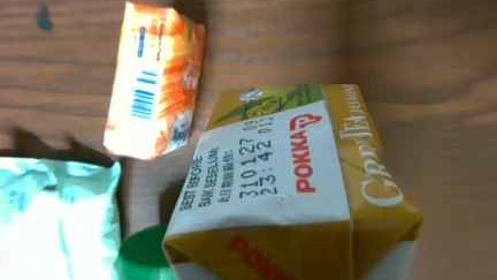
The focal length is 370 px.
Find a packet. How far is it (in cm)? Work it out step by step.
Pixel: (292, 232)
Endpoints: (170, 222), (421, 222)
Apparent span = 421 - 170 = 251 px
Physical span: about 3.8 cm
Depth = focal length * physical span / apparent span = 370 * 3.8 / 251 = 5.6 cm
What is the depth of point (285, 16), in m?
0.22
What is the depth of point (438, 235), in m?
0.24
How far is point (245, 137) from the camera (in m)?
0.08
